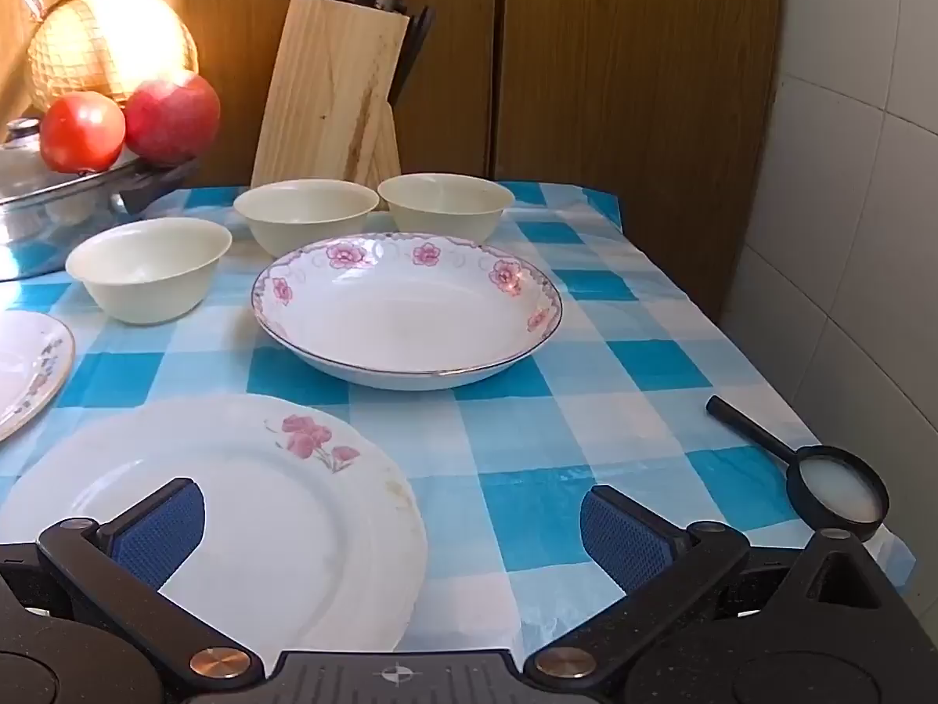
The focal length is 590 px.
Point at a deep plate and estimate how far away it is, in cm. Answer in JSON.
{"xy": [395, 311], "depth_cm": 38.0}
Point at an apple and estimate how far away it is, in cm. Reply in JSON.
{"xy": [169, 113], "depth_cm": 41.0}
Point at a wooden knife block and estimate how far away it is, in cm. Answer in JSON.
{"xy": [326, 117], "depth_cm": 51.7}
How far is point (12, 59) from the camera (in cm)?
51.3
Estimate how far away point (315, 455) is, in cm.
25.1
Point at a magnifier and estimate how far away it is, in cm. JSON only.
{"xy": [835, 488], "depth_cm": 23.7}
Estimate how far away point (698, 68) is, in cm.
56.8
